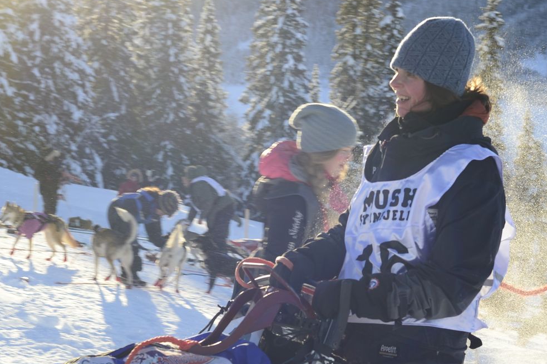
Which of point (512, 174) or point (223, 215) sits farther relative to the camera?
point (512, 174)

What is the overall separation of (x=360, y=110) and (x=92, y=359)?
2597 cm

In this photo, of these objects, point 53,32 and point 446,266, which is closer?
point 446,266

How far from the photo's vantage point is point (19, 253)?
1161cm

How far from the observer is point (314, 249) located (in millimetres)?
2466

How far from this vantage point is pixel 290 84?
31.7m

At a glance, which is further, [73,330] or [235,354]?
[73,330]

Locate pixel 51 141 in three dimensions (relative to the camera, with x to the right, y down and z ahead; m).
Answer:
(-7.80, -1.40, 27.66)

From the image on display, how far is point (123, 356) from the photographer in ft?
7.05

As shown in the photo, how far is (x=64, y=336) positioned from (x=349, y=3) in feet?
78.0

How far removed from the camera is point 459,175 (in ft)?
6.98

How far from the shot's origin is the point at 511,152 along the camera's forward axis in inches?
704

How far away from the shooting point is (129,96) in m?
33.2

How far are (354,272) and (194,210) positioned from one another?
874cm

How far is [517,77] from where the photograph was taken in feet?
52.5

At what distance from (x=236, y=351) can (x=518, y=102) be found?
14511 mm

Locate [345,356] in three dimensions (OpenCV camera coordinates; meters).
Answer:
(0.22, 0.53, 2.35)

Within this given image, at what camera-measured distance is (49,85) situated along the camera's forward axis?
1102 inches

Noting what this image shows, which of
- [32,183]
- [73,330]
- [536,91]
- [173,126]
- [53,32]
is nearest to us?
[73,330]

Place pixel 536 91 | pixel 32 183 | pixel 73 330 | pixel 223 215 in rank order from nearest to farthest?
1. pixel 73 330
2. pixel 223 215
3. pixel 536 91
4. pixel 32 183

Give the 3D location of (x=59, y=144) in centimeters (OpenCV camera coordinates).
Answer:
(-758, -132, 2793)

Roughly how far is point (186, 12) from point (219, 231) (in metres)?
27.0

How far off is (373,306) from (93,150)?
30.2 m
